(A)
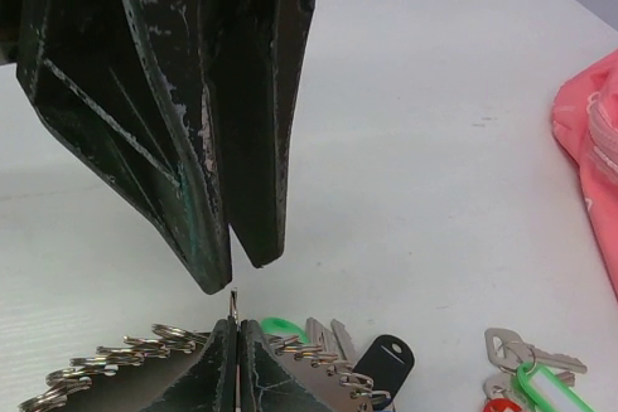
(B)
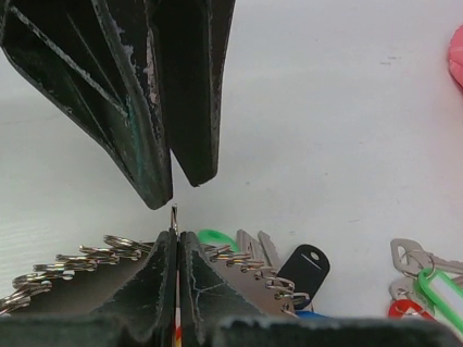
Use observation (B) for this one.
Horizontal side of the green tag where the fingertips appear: left
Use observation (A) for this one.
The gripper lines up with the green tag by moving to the right.
